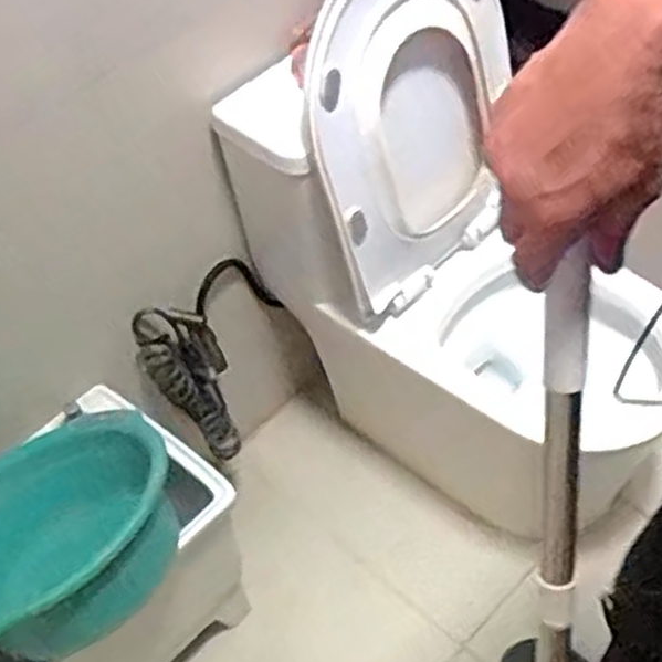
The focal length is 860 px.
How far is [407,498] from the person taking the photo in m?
1.482

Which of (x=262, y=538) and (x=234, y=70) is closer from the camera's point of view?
(x=234, y=70)

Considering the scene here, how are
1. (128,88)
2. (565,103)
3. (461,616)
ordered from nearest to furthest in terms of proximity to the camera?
(565,103) → (128,88) → (461,616)

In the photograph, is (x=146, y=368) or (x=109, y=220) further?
(x=146, y=368)

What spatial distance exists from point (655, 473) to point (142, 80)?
2.848 ft

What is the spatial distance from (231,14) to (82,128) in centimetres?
24.0

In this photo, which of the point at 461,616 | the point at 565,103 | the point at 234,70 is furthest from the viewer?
the point at 461,616

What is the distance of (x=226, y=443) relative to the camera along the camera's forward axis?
1.493m

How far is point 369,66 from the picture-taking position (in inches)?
42.92

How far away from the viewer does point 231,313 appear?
1.388 metres

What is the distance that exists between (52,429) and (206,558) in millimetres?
311

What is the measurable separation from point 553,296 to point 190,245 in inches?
33.48

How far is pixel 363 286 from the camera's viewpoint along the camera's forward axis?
4.023 feet

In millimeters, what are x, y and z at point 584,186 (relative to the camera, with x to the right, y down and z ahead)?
(126, -71, 434)

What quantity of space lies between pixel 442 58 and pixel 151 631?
916 millimetres

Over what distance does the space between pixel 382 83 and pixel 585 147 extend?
2.345 feet

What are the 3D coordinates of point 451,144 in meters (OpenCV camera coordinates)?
(0.168, -0.252, 1.225)

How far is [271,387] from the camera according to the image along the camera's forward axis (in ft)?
4.911

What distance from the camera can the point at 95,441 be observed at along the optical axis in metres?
1.148

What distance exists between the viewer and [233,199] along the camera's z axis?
129.0 cm

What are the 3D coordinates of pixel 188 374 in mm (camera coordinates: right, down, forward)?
(-219, 71, 1360)

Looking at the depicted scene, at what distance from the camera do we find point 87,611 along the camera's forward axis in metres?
0.977

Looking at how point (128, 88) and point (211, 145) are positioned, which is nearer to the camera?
point (128, 88)
